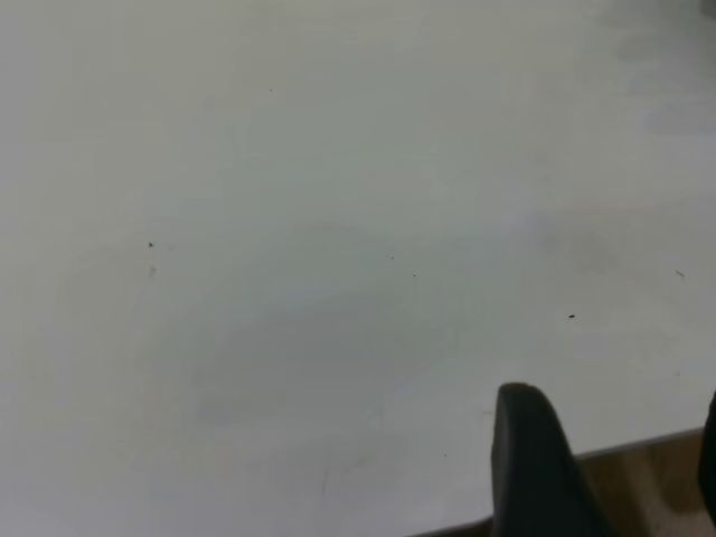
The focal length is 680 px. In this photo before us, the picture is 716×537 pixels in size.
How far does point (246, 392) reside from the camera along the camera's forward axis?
1.118ft

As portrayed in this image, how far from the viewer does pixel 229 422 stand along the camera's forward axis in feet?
1.093

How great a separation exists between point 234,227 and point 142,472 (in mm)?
138

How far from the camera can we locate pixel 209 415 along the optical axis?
0.334 meters

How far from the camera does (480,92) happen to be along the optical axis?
435 mm

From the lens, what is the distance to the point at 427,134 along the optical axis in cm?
41.9

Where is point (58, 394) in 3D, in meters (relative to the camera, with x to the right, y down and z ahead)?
(-0.148, 0.057, 0.333)

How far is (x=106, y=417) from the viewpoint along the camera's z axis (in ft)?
1.081

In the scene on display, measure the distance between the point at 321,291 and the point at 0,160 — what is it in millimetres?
198

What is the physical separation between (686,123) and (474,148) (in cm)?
13.5

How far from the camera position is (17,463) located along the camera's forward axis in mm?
315

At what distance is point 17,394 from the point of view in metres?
0.331

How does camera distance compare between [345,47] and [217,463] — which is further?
[345,47]

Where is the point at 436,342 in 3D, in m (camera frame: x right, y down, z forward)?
(0.037, 0.035, 0.358)

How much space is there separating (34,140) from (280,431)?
0.228m

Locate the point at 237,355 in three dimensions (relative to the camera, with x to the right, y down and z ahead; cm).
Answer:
(-6.5, 4.0, 35.0)

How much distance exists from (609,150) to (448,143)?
0.097m

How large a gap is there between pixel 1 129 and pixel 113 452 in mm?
210

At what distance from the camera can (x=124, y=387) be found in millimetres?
338
